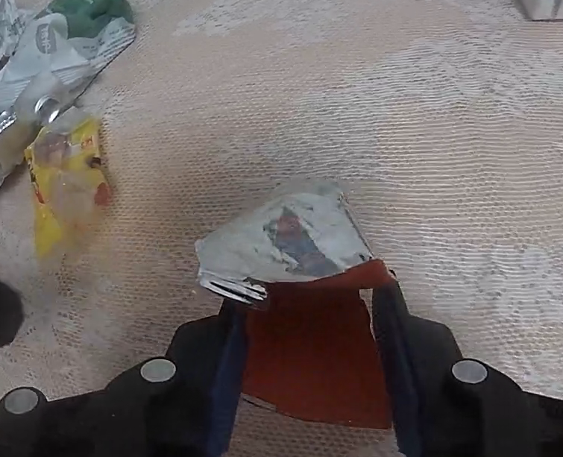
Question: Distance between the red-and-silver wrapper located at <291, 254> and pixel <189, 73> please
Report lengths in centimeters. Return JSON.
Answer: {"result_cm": 14.7}

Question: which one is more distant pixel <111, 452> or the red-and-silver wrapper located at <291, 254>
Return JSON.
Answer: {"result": "red-and-silver wrapper located at <291, 254>"}

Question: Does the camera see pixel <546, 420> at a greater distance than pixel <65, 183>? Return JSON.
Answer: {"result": false}

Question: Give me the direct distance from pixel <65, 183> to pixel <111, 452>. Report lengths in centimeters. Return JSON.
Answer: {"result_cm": 14.5}

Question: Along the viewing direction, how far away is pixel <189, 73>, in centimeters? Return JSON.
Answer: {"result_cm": 21.6}

